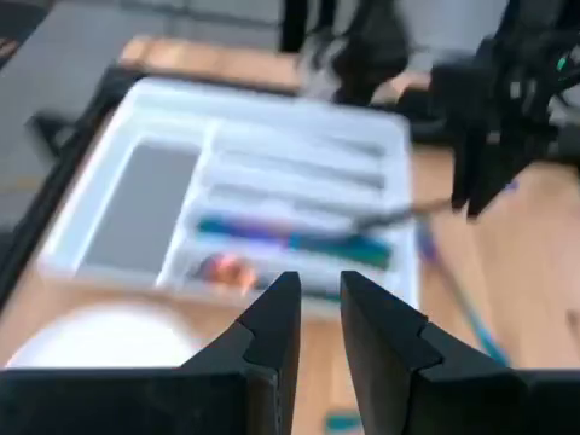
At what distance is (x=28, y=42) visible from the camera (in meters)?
1.902

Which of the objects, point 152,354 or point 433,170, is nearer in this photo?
point 152,354

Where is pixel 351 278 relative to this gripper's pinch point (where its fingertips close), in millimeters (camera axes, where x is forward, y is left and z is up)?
(-12, -5, 5)

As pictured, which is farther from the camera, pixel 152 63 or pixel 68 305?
pixel 152 63

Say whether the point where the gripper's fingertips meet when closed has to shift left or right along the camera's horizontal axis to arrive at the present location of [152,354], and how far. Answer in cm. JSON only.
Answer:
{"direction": "left", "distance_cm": 14.6}

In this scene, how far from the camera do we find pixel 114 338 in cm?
38.9

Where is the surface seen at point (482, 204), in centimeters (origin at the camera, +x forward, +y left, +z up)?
(34.2, -16.9, 1.1)

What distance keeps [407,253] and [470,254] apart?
0.107m

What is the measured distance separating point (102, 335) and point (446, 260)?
0.403 m

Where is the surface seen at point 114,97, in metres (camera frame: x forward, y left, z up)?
(0.575, 0.259, 0.177)

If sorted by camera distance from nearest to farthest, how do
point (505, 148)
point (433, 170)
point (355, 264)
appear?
point (505, 148) → point (355, 264) → point (433, 170)

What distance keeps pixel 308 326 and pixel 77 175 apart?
0.346 metres

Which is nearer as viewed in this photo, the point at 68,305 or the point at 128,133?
the point at 68,305

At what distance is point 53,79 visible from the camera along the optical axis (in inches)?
70.07

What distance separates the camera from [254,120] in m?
0.563

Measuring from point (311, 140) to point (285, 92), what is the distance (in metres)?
0.119

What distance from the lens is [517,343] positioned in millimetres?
437

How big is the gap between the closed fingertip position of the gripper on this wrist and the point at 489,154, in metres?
0.272

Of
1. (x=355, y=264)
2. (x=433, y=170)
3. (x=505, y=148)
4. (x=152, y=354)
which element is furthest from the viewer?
(x=433, y=170)

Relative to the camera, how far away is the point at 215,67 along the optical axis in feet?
2.176

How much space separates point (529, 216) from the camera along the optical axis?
1.778 ft

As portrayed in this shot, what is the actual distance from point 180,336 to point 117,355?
6.4 cm

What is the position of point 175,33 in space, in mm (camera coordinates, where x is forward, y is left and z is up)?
(2057, 600, 968)

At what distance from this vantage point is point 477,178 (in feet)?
1.102

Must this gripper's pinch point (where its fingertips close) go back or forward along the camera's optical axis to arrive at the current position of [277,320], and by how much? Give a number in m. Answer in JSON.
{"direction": "back", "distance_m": 0.037}

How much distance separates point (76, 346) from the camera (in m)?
0.380

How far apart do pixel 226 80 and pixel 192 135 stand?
0.156 m
